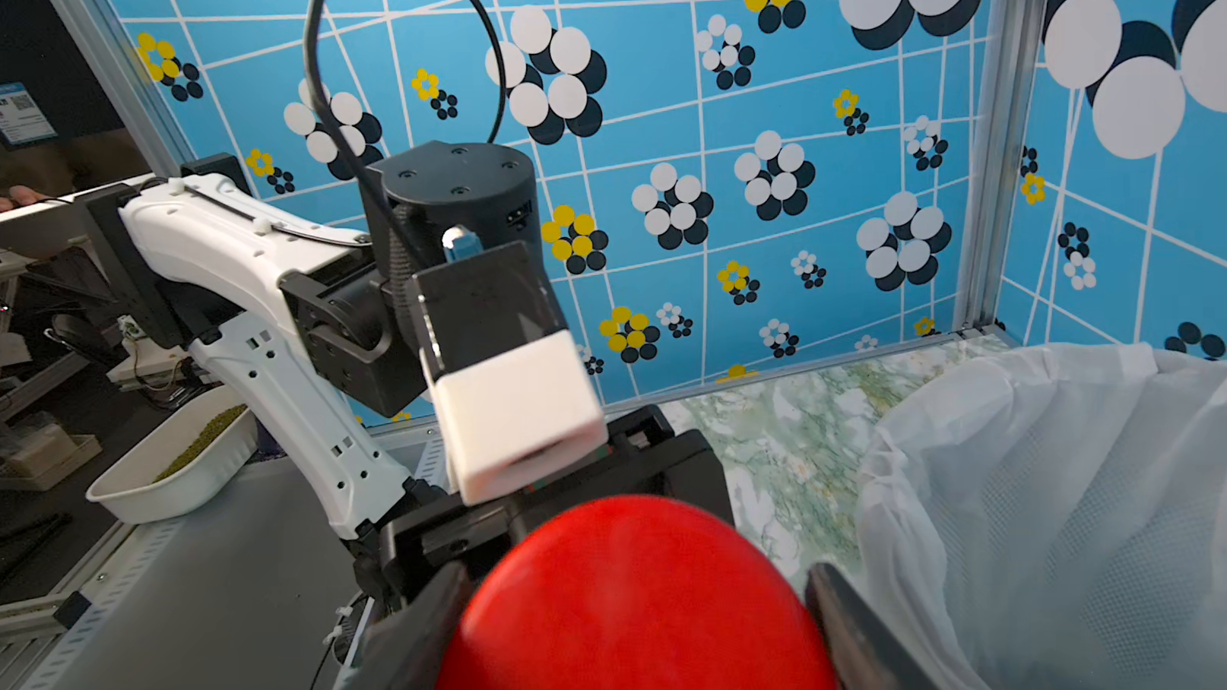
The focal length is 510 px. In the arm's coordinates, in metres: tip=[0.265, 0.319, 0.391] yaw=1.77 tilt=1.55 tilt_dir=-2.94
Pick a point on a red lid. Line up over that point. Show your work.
Red lid: at (637, 647)
Going straight down, the gripper lands at: (626, 593)
Gap right in the picture ≈ 0.004 m
Gap up in the picture ≈ -0.017 m
Picture right, in the arm's axes = (cos(yaw), sin(yaw)) = (cos(1.77), sin(1.77)) = (-0.198, 0.980)
Picture up, in the arm's axes = (-sin(yaw), cos(yaw)) = (-0.980, -0.198)
Move = gap right × picture right + gap up × picture up = 0.004 × (-0.198, 0.980) + (-0.017) × (-0.980, -0.198) = (0.016, 0.007) m
New position = tip + move = (0.265, 0.319) + (0.016, 0.007) = (0.281, 0.326) m
Length of the move = √(0.016² + 0.007²) = 0.017 m
Lined up to begin with (within 0.02 m)? 0.017 < 0.02, so yes
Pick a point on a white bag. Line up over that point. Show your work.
White bag: at (1093, 495)
Going straight down, the gripper lands at: (626, 593)
Gap right in the picture ≈ 0.253 m
Gap up in the picture ≈ 0.156 m
Picture right, in the arm's axes = (cos(yaw), sin(yaw)) = (cos(1.77), sin(1.77)) = (-0.198, 0.980)
Picture up, in the arm's axes = (-sin(yaw), cos(yaw)) = (-0.980, -0.198)
Move = gap right × picture right + gap up × picture up = 0.253 × (-0.198, 0.980) + 0.156 × (-0.980, -0.198) = (-0.203, 0.217) m
New position = tip + move = (0.265, 0.319) + (-0.203, 0.217) = (0.062, 0.536) m
Length of the move = √((-0.203)² + 0.217²) = 0.297 m
Lined up to begin with (within 0.02 m)? 0.297 ≥ 0.02, so no
